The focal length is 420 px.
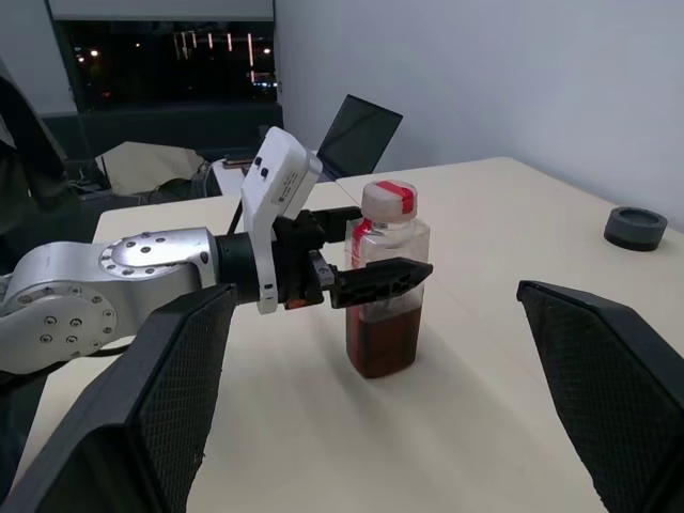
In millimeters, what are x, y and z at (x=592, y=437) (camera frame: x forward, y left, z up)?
(73, -46, -31)

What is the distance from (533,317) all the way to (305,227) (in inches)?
7.05

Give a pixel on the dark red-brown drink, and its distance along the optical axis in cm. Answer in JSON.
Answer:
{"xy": [383, 341], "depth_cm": 31.4}

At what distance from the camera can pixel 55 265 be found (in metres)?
0.22

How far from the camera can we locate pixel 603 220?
577 millimetres

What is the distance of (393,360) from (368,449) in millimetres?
70

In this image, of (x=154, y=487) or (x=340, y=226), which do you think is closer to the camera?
(x=154, y=487)

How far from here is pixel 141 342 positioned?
69mm

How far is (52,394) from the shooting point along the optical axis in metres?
0.32

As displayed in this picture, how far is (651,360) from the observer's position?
0.06 m

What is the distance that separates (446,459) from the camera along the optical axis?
280mm

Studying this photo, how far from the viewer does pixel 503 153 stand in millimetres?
820

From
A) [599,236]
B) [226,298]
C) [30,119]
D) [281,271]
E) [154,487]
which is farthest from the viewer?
[30,119]

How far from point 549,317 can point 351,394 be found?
0.26 metres

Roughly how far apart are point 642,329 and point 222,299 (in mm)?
79

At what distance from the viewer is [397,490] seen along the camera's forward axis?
0.26 metres

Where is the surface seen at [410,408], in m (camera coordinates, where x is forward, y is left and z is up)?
(0.315, -0.059, -0.112)

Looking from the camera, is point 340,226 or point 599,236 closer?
point 340,226
